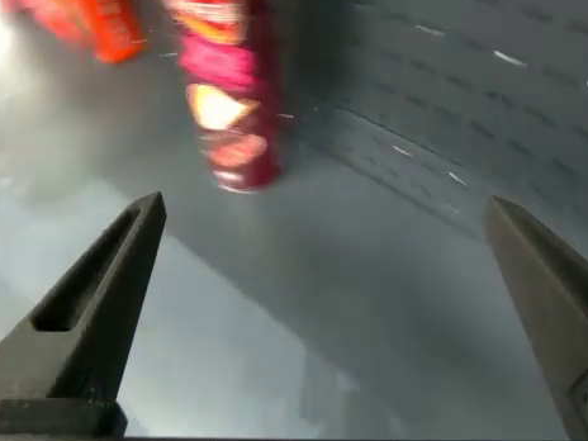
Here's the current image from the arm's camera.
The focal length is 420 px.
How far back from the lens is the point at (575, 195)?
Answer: 0.234 meters from the camera.
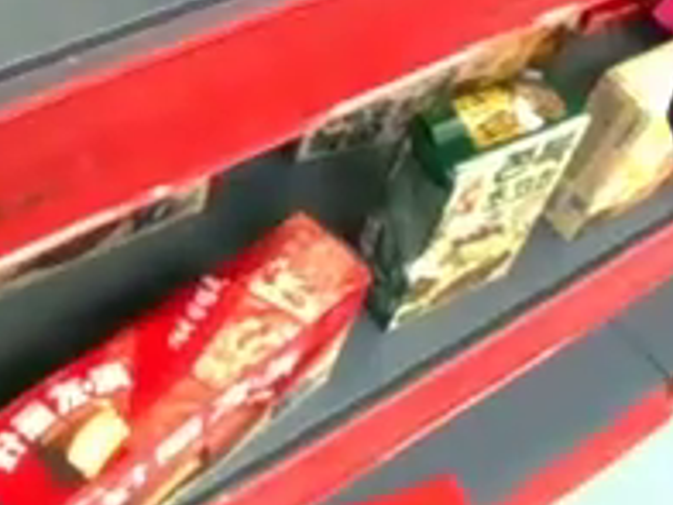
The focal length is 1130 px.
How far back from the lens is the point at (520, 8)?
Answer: 0.351 meters from the camera.
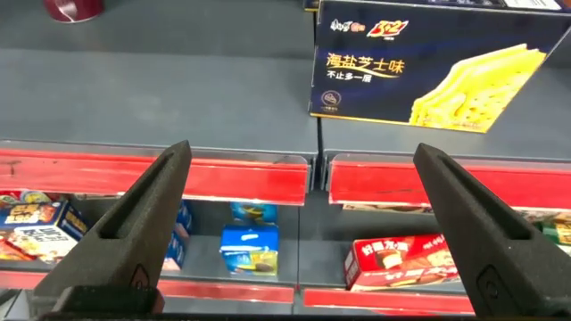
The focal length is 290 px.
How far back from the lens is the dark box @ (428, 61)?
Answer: 0.209 meters from the camera.
